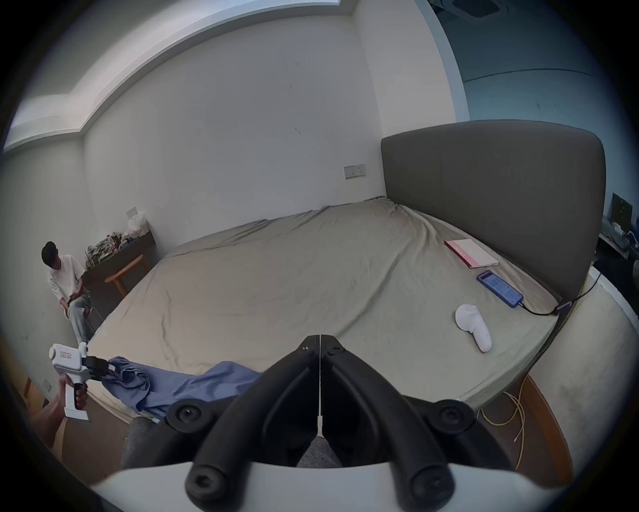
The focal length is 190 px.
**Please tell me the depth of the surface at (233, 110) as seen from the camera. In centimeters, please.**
106.6 cm

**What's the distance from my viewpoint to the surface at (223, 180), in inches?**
51.5 in

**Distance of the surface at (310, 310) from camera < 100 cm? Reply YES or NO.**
YES

